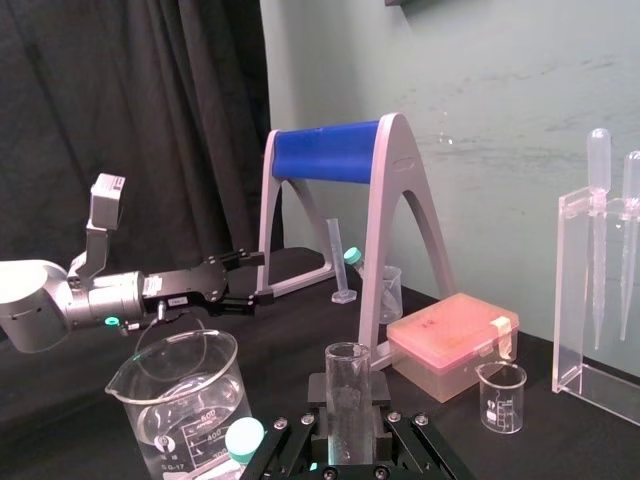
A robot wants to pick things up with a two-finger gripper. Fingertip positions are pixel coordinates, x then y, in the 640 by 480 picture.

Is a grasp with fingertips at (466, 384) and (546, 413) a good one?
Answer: Yes

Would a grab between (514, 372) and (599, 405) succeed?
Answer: No

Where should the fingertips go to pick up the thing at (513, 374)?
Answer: [[465, 397], [539, 406]]

